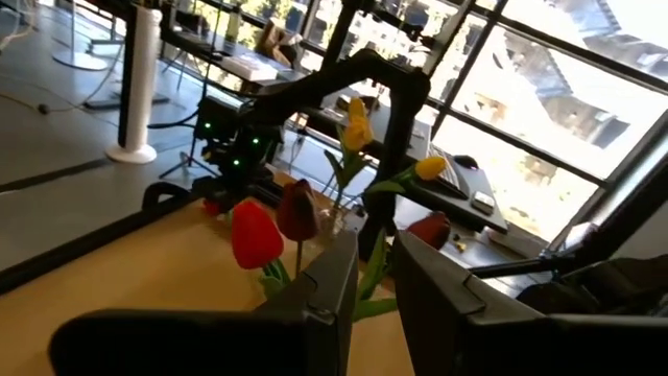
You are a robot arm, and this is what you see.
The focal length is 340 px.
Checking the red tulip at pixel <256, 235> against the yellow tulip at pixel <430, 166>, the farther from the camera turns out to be the yellow tulip.
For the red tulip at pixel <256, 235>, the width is 30 millimeters.
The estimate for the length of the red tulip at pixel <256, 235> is 45 millimeters.
